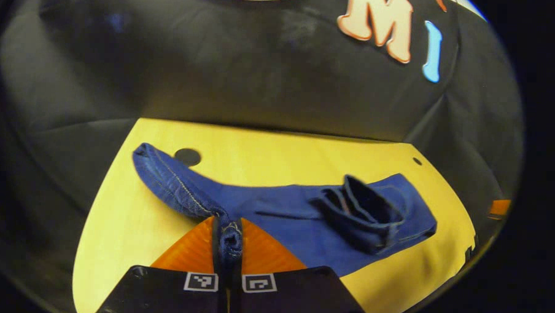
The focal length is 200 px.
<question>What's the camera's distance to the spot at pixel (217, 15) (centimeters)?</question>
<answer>24.7 cm</answer>
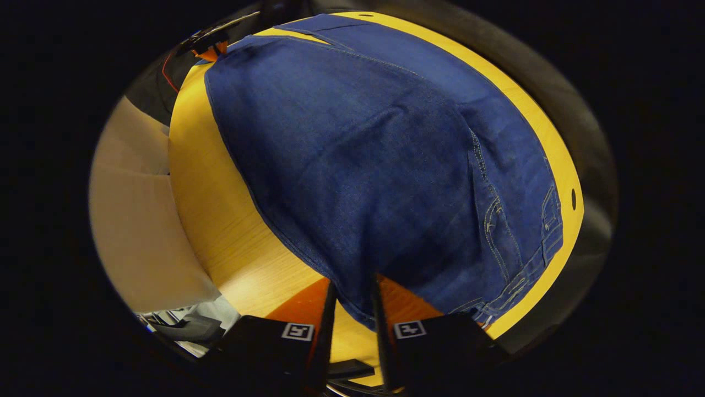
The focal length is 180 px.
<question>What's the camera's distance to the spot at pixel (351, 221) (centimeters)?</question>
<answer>13.4 cm</answer>
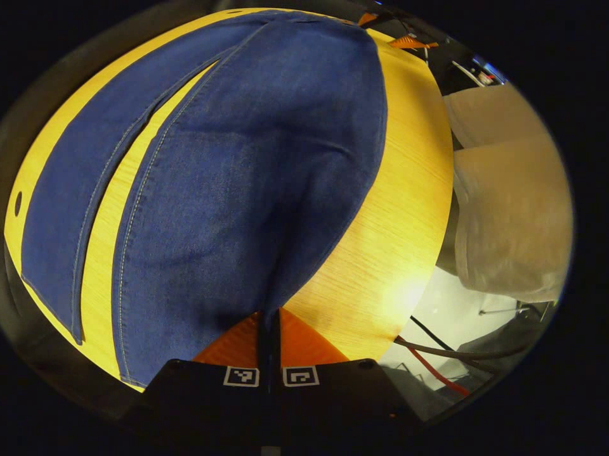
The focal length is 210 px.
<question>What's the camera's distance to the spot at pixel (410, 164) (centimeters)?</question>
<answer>16.0 cm</answer>
